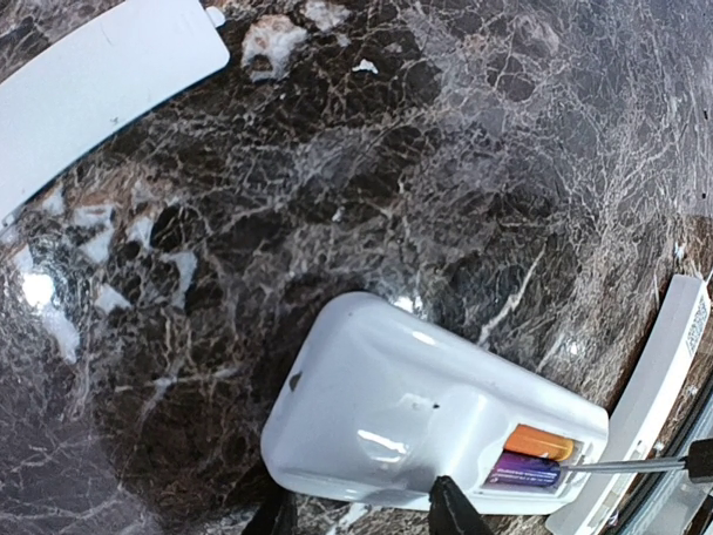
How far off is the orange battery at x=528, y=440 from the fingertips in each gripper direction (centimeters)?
right: 4.8 cm, then up: 0.2 cm, then forward: 1.4 cm
